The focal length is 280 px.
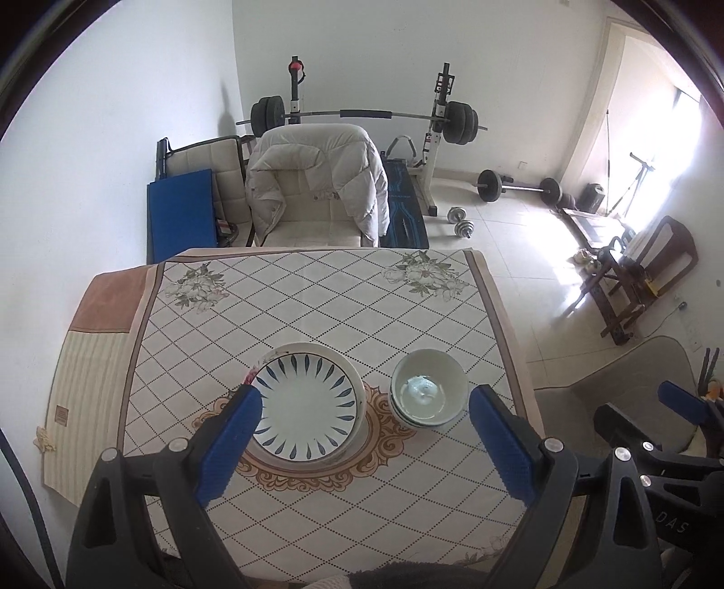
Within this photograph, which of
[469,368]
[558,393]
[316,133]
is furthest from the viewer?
[316,133]

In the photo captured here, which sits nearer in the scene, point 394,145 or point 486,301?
point 486,301

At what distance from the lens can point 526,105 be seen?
1601mm

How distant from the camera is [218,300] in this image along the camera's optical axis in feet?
1.84

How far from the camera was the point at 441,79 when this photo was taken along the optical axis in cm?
133.1

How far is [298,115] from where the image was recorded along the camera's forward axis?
1.50 meters

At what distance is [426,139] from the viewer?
5.832ft

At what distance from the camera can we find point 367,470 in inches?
15.34

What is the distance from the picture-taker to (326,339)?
20.47 inches

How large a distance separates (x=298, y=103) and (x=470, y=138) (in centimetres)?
118.6

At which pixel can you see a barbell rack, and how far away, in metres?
(362, 113), 1.502 metres

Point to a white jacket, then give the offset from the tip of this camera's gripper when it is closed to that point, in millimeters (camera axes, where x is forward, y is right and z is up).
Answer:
(316,187), offset (915, -193, 524)

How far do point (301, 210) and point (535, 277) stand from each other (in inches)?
62.15

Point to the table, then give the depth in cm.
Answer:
[317,308], 55.9 cm

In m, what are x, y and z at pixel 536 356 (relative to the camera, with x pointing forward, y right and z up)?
(1.320, 0.967, -0.273)

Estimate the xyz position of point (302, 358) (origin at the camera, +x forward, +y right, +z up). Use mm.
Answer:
(454, -102, -84)

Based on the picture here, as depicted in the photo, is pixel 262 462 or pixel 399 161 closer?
pixel 262 462

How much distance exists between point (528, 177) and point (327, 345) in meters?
2.82

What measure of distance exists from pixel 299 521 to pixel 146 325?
0.54 m

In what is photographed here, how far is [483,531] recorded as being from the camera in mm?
320
